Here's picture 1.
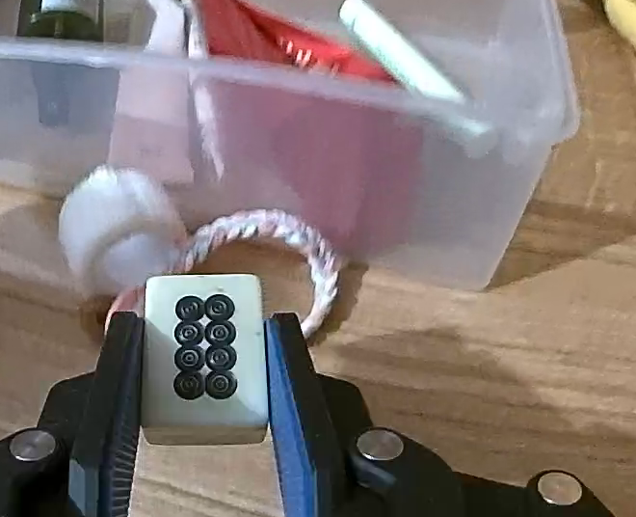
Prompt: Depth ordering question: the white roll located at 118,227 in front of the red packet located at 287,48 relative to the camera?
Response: yes

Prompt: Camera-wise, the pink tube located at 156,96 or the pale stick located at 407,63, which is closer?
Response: Closer: the pink tube

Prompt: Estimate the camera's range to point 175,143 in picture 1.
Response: Depth: 17.2 cm.

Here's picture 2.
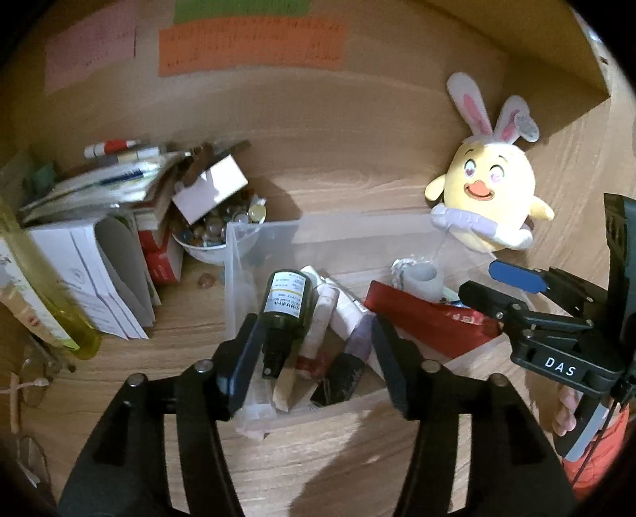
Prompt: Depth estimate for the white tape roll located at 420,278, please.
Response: That's 22.8 cm.

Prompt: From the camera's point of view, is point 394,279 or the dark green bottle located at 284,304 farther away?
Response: Looks like point 394,279.

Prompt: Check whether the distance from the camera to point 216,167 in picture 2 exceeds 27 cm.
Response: no

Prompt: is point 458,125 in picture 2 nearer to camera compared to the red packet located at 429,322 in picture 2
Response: no

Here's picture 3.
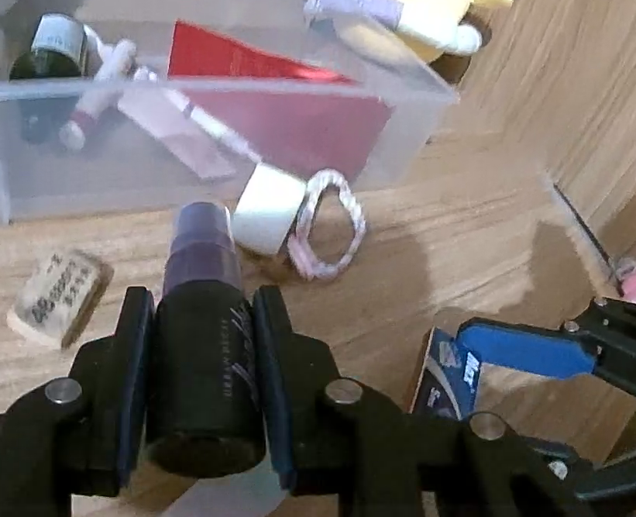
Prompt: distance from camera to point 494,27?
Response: It's roughly 42.9 cm from the lens.

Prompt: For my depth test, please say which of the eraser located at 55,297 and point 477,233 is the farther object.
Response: That's point 477,233.

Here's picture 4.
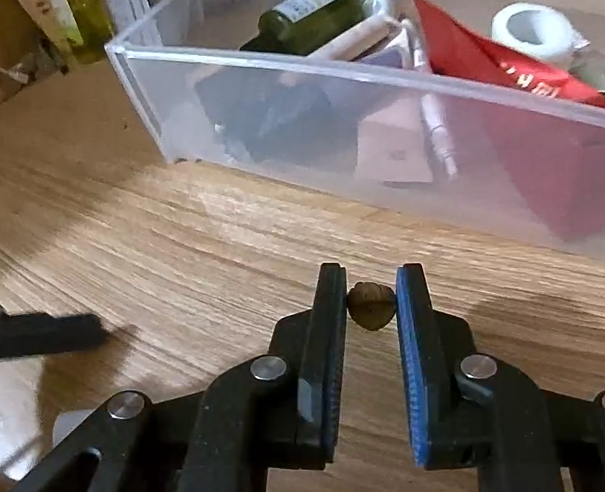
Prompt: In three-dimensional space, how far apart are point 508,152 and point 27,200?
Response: Somewhere around 28.2 cm.

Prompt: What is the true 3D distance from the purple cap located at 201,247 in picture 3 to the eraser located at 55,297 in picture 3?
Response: Roughly 7.4 cm.

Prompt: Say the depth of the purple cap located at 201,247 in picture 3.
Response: I'd estimate 13.1 cm.

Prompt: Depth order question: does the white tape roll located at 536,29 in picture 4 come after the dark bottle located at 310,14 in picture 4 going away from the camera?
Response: no

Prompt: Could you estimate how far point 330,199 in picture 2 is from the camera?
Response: 35.2 cm.

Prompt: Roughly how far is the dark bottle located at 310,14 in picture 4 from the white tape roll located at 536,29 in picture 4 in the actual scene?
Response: Somewhere around 12.4 cm.

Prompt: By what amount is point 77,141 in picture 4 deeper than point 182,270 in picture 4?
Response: Approximately 8.6 cm.

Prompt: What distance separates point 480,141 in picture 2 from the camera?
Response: It's roughly 27.0 cm from the lens.

